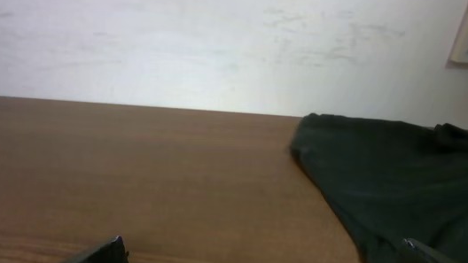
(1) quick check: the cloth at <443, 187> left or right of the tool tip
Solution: right
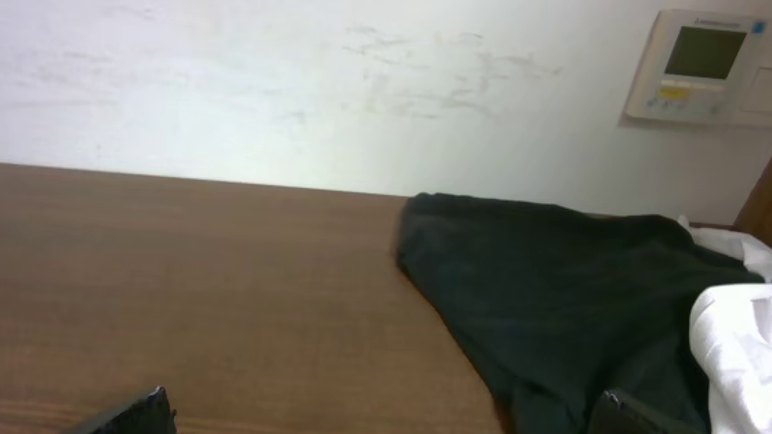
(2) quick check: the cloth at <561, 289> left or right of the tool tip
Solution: right
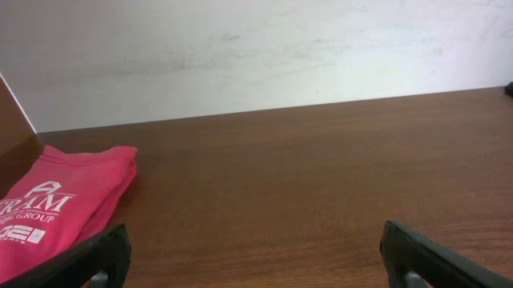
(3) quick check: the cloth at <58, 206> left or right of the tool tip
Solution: left
